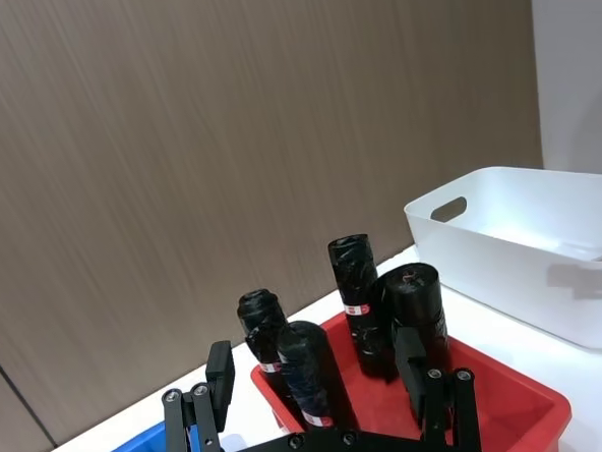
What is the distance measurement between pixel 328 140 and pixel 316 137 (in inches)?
0.86

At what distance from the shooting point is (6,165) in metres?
0.43

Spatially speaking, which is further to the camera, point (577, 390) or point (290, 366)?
point (577, 390)

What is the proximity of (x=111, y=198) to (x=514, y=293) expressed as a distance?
1.614ft

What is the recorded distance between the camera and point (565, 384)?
1.271 feet

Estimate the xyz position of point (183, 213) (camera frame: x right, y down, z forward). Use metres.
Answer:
(-0.156, -0.017, 0.531)

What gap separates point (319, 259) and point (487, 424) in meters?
0.34

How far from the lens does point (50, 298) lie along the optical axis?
0.48 meters

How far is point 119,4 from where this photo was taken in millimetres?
449

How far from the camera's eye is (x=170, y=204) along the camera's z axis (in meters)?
0.52

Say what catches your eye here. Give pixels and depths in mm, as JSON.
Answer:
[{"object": "wooden wall", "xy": [174, 131], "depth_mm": 505}]

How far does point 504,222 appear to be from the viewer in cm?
66.2

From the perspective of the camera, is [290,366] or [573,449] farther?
[573,449]

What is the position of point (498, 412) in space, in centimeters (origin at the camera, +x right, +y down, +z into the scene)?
(17.6, 16.6, 35.9)

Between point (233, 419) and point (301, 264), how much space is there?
0.24 metres

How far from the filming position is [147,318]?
1.762 feet

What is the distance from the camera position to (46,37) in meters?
0.42

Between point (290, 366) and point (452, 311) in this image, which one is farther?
point (452, 311)
